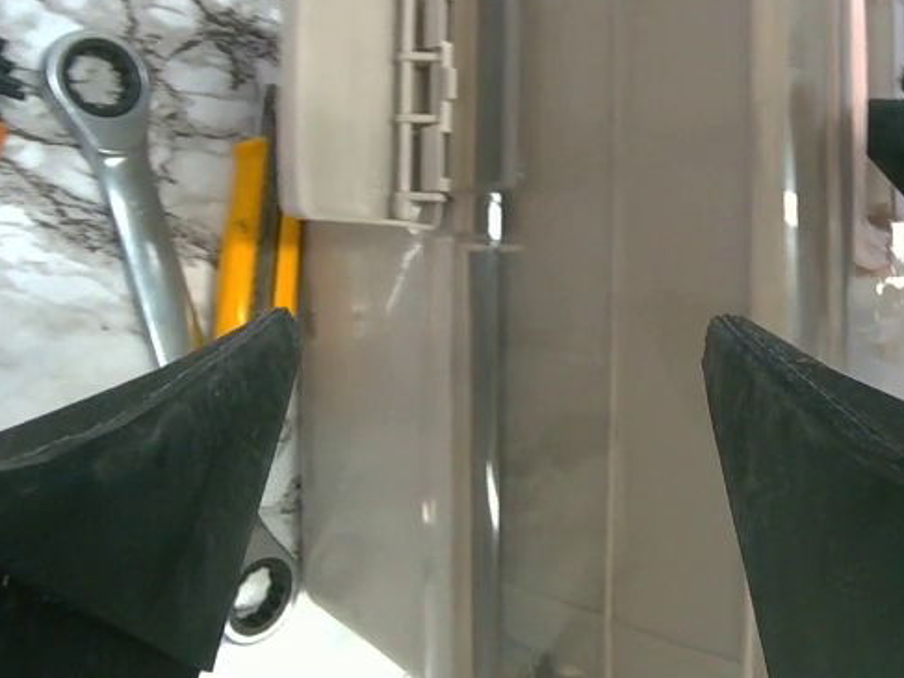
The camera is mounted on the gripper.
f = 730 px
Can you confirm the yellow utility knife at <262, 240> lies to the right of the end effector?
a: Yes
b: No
b
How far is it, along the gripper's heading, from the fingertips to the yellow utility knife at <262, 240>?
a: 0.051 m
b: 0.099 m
b
